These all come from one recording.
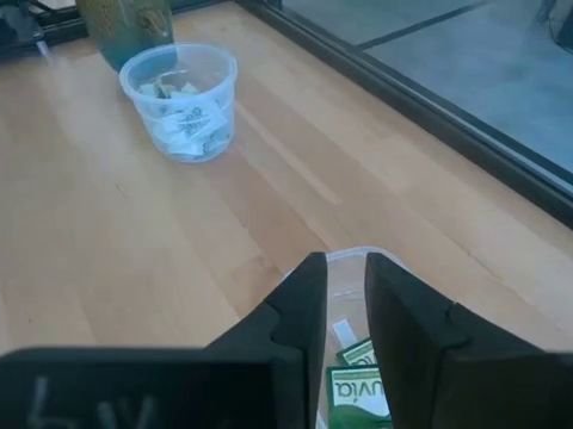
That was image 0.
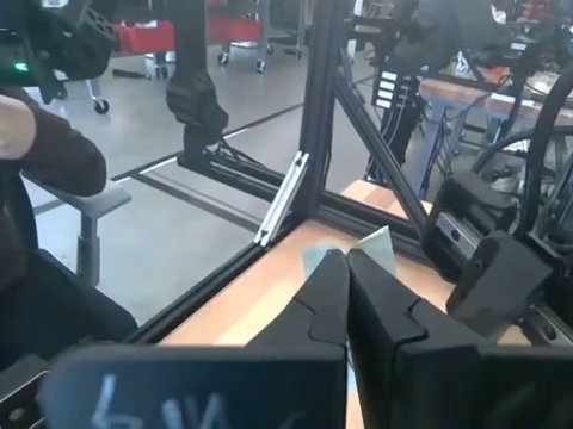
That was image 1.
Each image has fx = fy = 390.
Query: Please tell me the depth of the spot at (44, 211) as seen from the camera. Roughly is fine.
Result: Around 2189 millimetres.
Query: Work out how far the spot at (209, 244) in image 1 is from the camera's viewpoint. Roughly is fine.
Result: Close to 2143 millimetres.
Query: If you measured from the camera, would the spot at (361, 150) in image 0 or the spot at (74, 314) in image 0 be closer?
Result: The spot at (74, 314) in image 0.
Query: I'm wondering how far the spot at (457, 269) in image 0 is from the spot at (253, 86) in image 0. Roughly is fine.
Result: Just about 363 millimetres.
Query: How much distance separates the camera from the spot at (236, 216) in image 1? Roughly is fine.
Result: 2435 millimetres.
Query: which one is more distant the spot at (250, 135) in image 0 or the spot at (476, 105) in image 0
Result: Farther: the spot at (476, 105) in image 0
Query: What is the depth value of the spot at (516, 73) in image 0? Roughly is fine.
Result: It's 2242 millimetres away.
